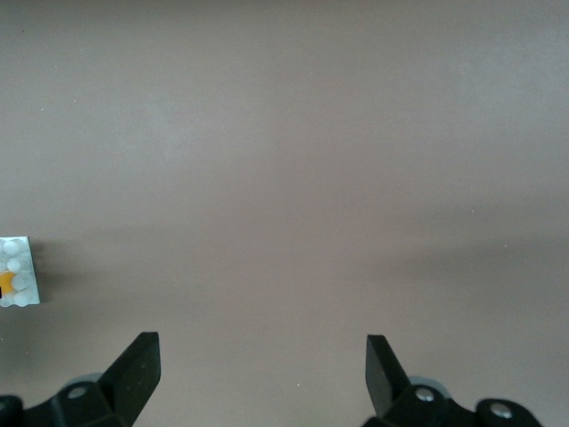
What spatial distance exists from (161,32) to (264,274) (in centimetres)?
42.4

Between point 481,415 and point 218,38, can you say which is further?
point 218,38

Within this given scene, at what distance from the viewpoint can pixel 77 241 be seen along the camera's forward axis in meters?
0.630

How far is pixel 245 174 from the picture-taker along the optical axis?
0.582m

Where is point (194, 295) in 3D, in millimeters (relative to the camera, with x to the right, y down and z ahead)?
(-159, 145, 628)

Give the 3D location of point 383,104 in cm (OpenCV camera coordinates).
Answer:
(15.4, -16.8, 54.5)

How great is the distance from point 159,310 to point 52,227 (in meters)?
0.239

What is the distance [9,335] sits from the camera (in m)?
0.675

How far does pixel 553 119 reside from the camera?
527 millimetres

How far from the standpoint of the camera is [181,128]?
578 mm

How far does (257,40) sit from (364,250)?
1.228ft

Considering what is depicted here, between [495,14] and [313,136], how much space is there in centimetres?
31.8

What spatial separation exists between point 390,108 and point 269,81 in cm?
19.3

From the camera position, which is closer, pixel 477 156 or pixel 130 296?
pixel 477 156

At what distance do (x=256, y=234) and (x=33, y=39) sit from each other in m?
0.479

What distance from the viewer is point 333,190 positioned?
0.575 m

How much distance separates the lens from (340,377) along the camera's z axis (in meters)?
0.632

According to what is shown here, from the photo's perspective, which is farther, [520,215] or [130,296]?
[130,296]

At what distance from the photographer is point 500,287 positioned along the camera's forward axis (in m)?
0.578

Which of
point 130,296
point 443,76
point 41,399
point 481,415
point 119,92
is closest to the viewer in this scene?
point 481,415

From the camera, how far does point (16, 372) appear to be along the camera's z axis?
689 mm

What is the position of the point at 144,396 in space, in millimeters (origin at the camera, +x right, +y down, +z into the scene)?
(-53, 69, 134)

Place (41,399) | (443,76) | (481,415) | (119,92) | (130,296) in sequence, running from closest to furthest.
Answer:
1. (481,415)
2. (443,76)
3. (119,92)
4. (130,296)
5. (41,399)
